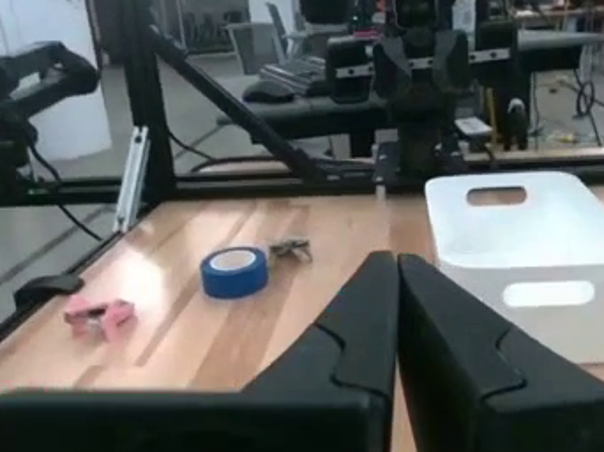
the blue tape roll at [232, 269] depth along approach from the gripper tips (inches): 14.4
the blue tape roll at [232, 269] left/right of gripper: left
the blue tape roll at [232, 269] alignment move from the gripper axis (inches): left: 4.4 / down: 8.0
